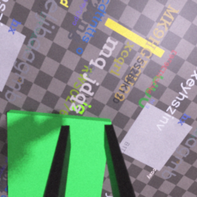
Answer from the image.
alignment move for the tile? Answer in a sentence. The planar move that aligns the end effector with the tile is 44mm left and 50mm down.
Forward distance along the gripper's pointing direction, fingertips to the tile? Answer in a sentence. In the pointing direction, the distance still to close between the jaws and the tile is 58mm.
